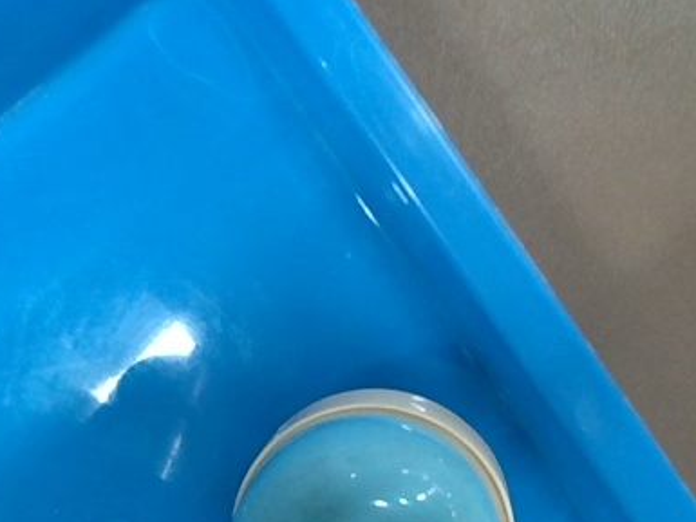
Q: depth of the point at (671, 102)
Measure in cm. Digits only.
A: 17.0
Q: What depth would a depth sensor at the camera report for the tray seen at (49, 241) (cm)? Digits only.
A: 19.3
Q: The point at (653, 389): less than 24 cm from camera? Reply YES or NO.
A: YES
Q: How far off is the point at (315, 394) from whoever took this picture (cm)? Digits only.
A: 18.5
